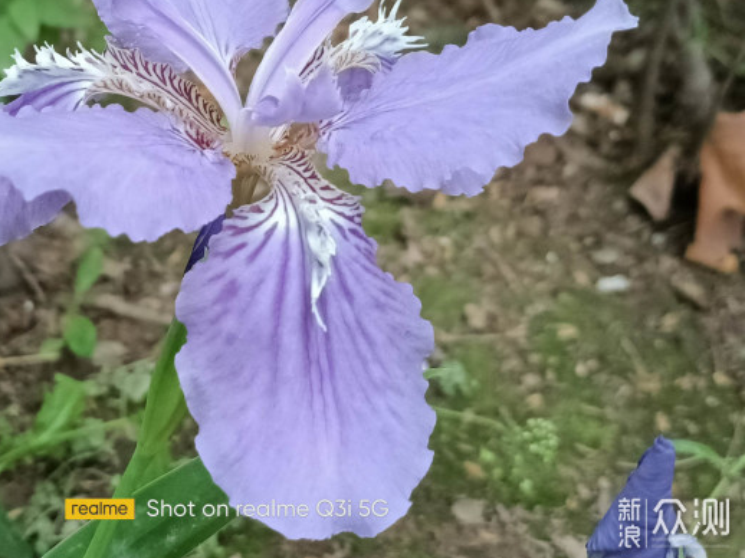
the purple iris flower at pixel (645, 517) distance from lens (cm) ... 26
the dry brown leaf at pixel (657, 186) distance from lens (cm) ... 40
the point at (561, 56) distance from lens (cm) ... 22
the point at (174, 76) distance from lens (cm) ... 25
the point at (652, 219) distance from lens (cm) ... 40
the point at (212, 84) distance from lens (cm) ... 25
